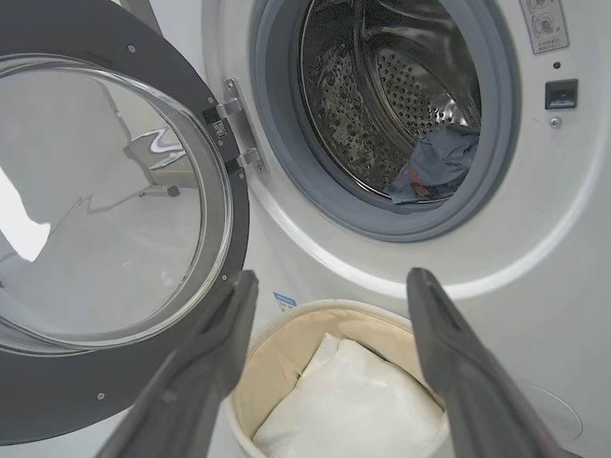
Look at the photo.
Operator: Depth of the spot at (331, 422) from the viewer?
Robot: Roughly 50.8 centimeters
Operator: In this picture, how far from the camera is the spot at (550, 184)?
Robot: Roughly 30.2 centimeters
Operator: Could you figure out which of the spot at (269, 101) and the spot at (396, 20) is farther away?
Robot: The spot at (396, 20)
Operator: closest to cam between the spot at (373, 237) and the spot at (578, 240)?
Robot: The spot at (578, 240)
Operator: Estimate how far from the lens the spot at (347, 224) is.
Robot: Roughly 51.2 centimeters
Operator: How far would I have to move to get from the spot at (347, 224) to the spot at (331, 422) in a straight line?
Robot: Roughly 26.6 centimeters
